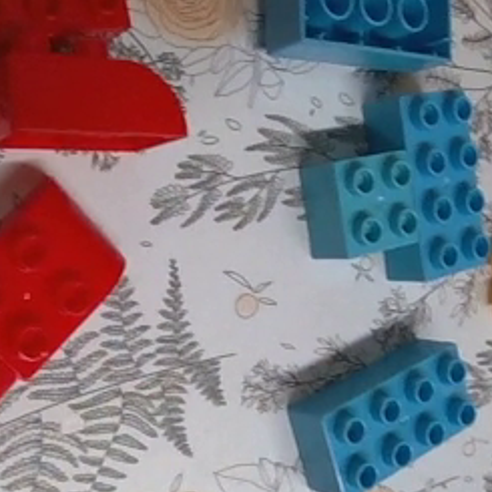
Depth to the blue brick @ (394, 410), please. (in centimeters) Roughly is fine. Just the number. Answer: 26
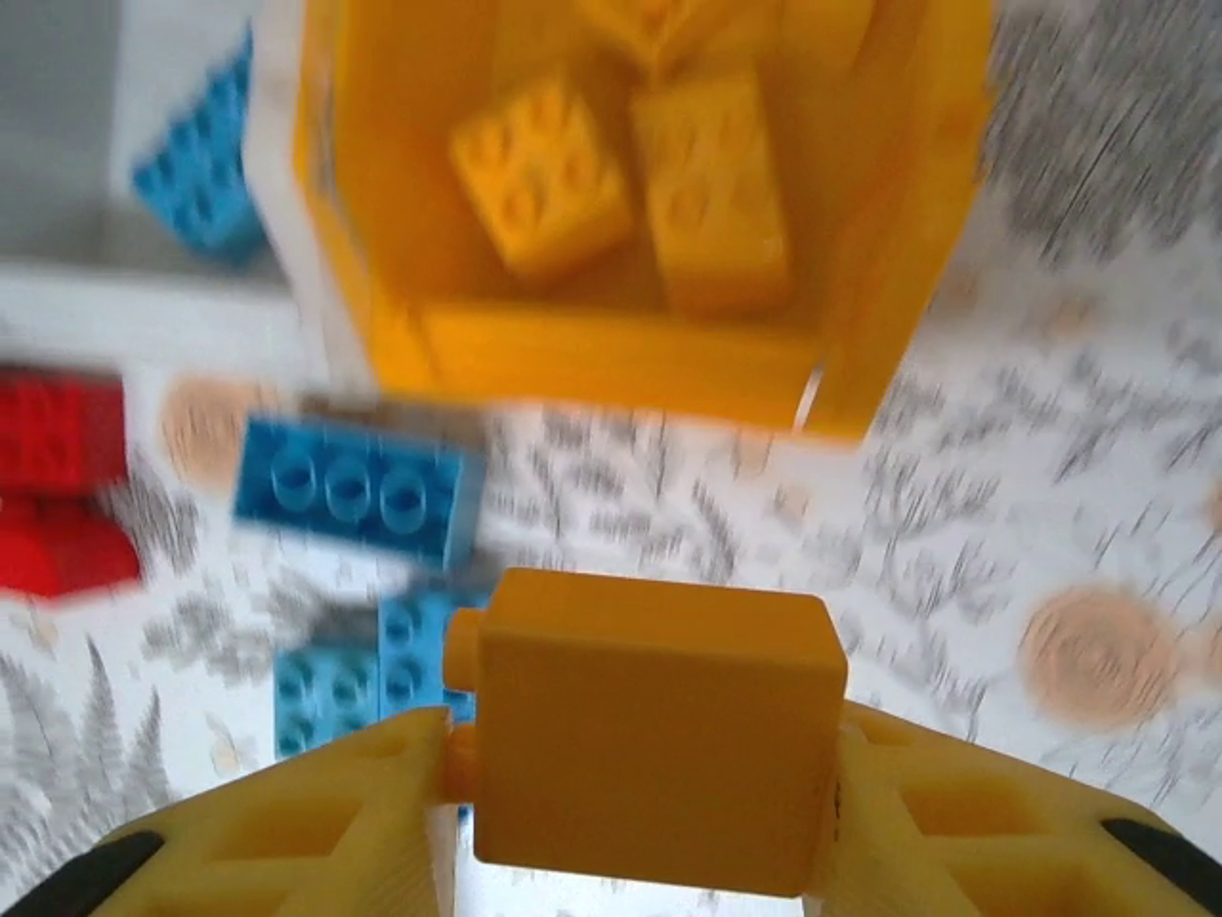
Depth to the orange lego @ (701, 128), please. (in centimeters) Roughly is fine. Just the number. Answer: 18
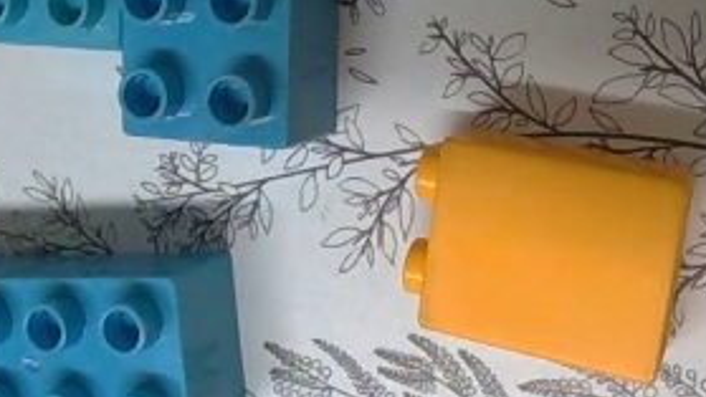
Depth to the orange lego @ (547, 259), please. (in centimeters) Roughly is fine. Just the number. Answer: 15
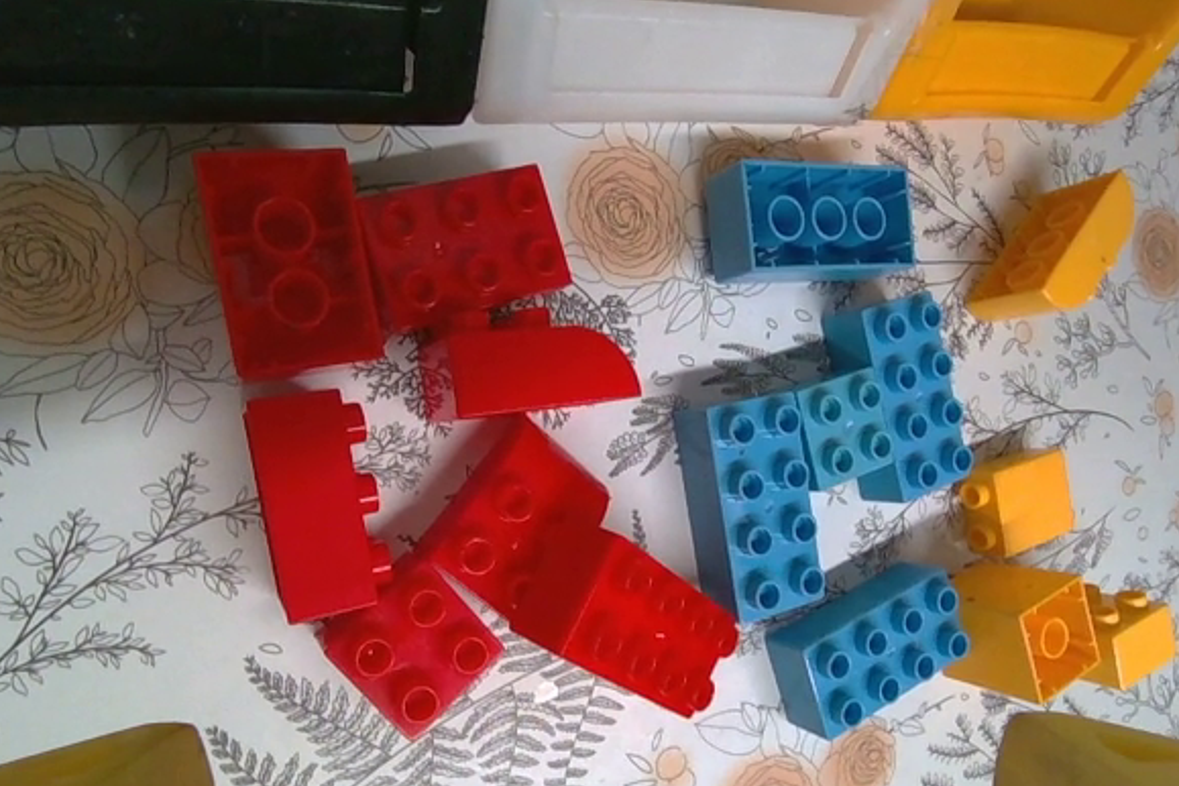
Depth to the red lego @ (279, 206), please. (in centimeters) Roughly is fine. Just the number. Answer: 17
